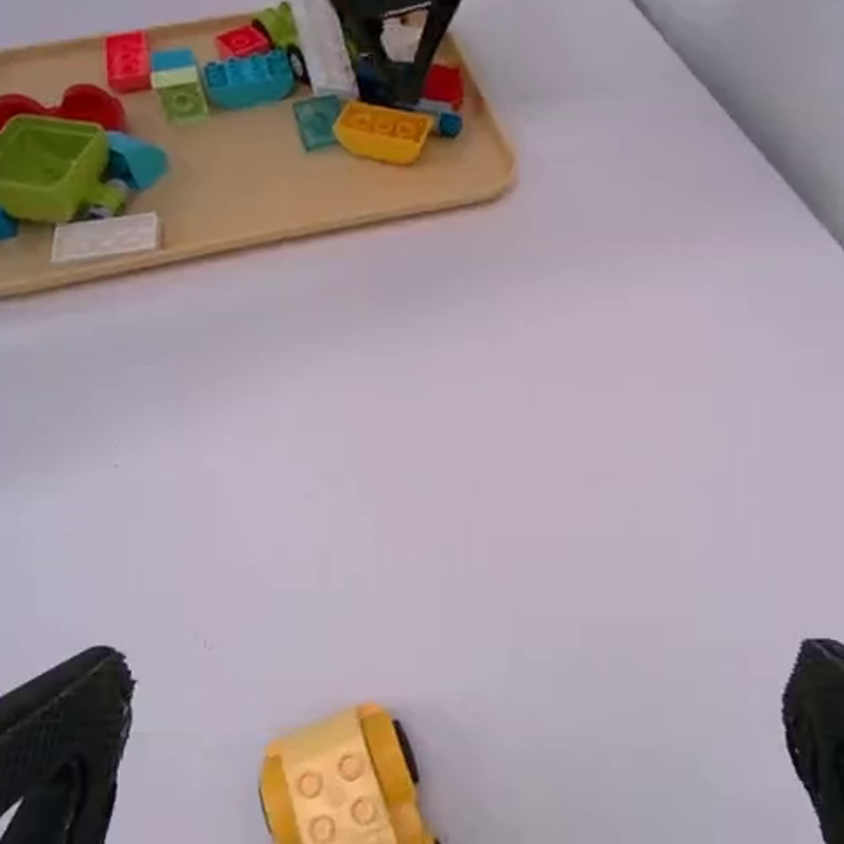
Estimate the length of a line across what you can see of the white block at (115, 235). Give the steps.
True size ≈ 6.5 cm
Endpoints: (53, 244), (159, 229)
Size in pixels = √((159 - 53)² + (244 - 229)²) = 107 px
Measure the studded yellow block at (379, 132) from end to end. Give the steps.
True size ≈ 6.4 cm
Endpoints: (334, 124), (424, 141)
Size in pixels = √((424 - 334)² + (141 - 124)²) = 92 px
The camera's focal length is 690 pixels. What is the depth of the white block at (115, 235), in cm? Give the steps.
Depth = focal length · true size / size in pixels = 690 · 6.5 / 107 = 41.9 cm
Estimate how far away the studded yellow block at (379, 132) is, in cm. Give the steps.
Depth = focal length · true size / size in pixels = 690 · 6.4 / 92 = 48.0 cm
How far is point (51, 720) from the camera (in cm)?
7.7
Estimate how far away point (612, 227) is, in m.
0.467
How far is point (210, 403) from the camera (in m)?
0.390
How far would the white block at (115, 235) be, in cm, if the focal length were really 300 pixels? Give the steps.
Depth = focal length · true size / size in pixels = 300 · 6.5 / 107 = 18.2 cm
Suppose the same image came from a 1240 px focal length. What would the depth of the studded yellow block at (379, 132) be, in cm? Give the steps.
Depth = focal length · true size / size in pixels = 1240 · 6.4 / 92 = 86.3 cm
